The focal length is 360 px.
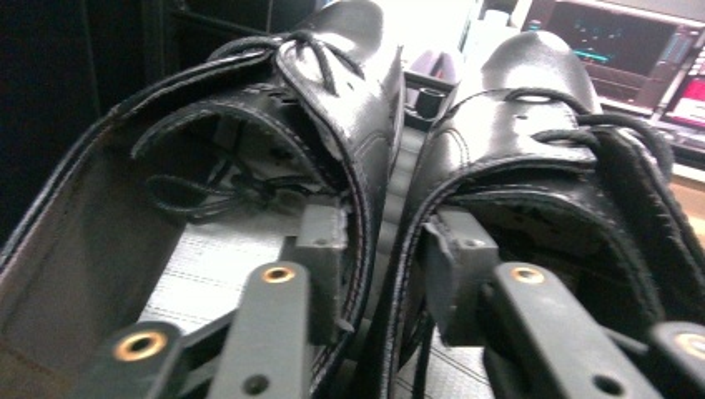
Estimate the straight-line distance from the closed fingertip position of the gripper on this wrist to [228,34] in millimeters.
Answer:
1152

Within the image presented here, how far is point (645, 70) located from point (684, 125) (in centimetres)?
26.6

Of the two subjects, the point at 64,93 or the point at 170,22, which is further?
the point at 170,22

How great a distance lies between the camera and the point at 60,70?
3.087 ft

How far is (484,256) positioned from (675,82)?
186.3cm

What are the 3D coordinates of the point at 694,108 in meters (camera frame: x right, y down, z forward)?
(1.330, -0.351, 1.398)

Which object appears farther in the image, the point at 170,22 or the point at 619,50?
the point at 619,50

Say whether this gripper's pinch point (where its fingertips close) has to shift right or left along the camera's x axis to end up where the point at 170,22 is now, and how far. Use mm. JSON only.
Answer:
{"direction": "left", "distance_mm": 570}

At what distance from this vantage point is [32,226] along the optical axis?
91 mm

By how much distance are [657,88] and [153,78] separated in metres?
1.865

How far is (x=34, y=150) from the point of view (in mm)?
940

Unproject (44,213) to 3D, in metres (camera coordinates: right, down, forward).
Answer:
(-0.080, 0.004, 0.093)

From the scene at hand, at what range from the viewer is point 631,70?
1.424 m

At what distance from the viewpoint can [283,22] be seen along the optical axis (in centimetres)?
113.9

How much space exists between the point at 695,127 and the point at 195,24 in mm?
1873

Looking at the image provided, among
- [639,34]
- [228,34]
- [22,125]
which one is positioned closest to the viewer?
[22,125]

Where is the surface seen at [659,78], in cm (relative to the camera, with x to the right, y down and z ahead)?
(120.4, -47.1, 140.6)

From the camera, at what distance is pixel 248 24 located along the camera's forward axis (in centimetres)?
111.4

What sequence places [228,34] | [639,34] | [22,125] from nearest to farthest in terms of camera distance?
[22,125], [228,34], [639,34]

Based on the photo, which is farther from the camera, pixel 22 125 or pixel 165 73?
pixel 165 73

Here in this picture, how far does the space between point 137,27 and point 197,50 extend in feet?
0.569

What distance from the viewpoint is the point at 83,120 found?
1031 mm

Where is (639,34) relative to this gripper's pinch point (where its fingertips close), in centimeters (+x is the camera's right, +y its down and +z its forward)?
(109.5, -64.1, 126.6)

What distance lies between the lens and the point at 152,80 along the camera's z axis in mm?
1163

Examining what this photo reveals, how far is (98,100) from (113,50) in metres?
0.152

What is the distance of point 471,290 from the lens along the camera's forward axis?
7.6 centimetres
